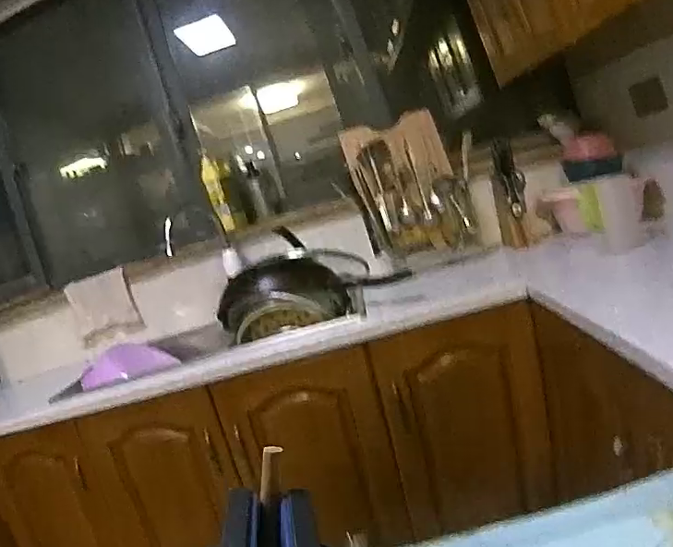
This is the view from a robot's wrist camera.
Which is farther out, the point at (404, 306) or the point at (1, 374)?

The point at (1, 374).

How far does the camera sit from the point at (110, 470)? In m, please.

1.22m.

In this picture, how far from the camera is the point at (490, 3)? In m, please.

1.48m.

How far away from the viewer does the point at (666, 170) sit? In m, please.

1.33m.

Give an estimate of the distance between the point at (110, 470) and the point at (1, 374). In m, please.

0.87m.

